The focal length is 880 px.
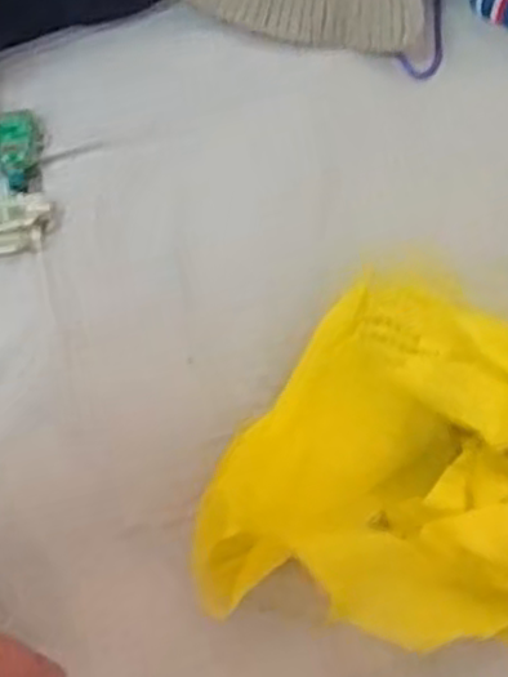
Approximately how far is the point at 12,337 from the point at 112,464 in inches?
4.56

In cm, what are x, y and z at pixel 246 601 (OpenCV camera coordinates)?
(-0.3, 15.9, 58.1)

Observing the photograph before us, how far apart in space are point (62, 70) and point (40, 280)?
0.562ft

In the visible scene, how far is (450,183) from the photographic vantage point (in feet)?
2.135

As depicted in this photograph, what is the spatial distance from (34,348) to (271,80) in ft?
0.880

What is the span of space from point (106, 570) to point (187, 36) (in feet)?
1.294

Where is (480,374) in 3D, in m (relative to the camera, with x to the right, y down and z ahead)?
(0.135, 0.021, 0.524)

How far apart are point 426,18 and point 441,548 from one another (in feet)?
1.316

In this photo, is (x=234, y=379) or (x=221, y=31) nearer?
(x=234, y=379)

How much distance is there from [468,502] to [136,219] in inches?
12.06

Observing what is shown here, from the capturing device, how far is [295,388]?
58.7cm

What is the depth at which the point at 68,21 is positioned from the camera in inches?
26.85

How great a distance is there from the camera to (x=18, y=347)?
25.05 inches

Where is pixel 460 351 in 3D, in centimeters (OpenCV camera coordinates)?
(12.6, 0.7, 53.3)

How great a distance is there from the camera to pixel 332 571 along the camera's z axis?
1.739 ft

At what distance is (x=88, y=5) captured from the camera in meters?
0.677

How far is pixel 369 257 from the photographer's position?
0.633 m

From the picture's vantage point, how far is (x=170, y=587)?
590 mm

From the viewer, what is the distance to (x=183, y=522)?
59.8 centimetres
